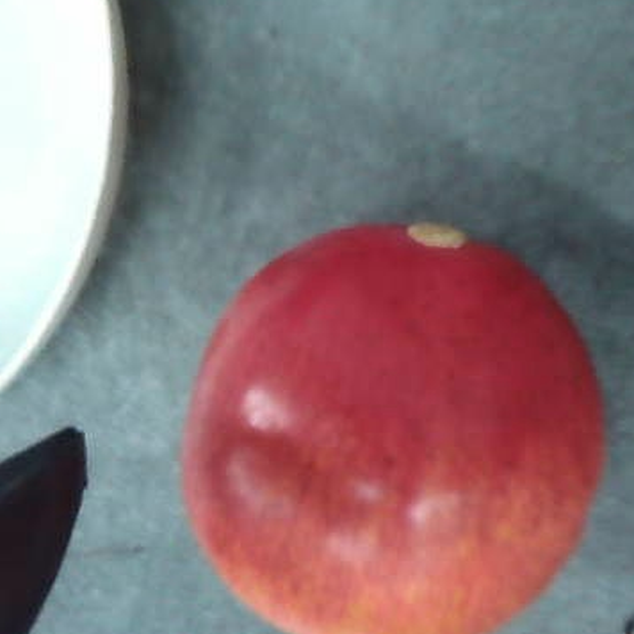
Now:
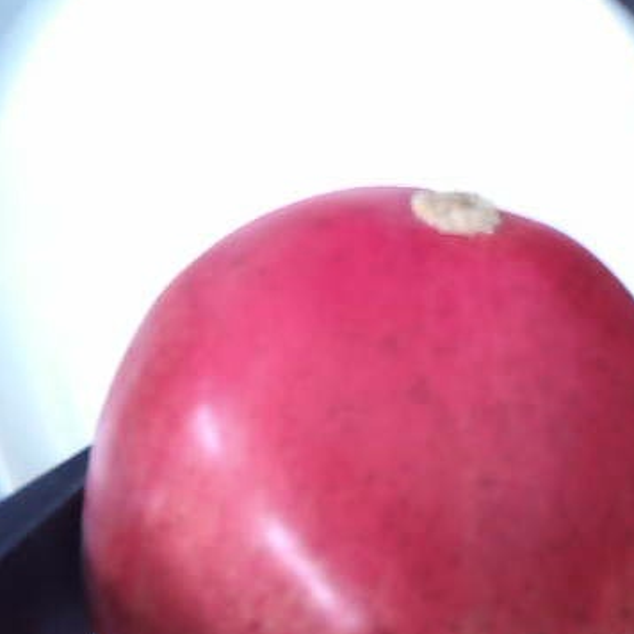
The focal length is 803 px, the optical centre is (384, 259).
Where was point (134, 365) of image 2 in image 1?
moved
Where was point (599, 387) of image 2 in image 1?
moved
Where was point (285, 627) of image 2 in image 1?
moved
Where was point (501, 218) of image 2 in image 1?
moved
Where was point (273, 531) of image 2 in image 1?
moved
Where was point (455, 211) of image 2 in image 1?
moved
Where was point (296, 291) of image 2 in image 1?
moved
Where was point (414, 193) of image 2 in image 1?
moved
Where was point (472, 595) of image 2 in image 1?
moved
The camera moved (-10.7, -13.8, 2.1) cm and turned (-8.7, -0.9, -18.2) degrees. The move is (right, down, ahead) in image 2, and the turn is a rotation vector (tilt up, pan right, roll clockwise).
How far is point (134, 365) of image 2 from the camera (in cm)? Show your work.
In image 1: it moved, so can't triangulate
Depth ≈ 9.0 cm
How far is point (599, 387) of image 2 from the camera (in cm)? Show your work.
In image 1: it moved, so can't triangulate
Depth ≈ 8.1 cm
